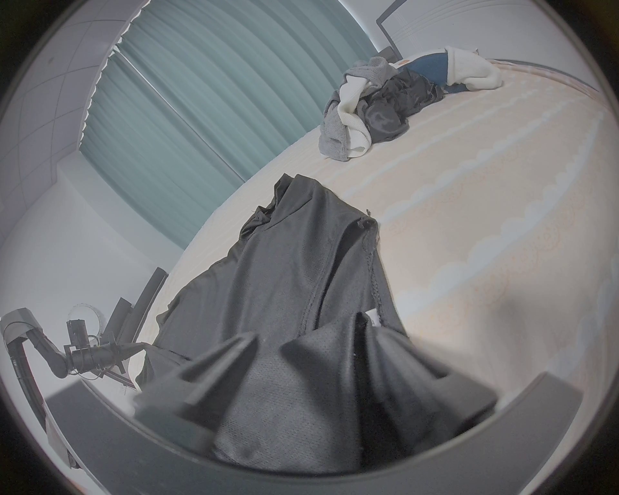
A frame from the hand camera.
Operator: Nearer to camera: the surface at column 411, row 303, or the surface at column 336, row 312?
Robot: The surface at column 411, row 303.
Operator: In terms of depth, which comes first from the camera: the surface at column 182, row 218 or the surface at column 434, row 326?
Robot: The surface at column 434, row 326.
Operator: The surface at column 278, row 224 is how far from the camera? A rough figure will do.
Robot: About 249 millimetres.
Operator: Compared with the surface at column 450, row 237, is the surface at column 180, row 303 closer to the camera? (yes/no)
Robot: No.
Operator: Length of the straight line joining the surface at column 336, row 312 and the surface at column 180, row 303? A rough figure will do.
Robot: About 431 millimetres.
